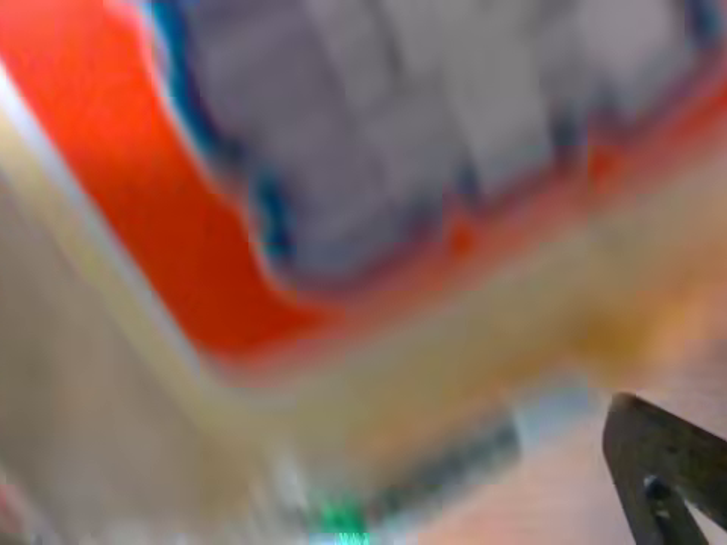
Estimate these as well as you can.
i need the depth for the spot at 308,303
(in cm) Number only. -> 9.1
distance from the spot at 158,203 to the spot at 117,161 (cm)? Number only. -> 0.9
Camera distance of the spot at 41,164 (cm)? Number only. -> 7.1
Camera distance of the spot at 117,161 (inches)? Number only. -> 2.9
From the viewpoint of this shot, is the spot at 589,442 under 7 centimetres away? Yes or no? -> no
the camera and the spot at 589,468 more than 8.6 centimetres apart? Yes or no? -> yes
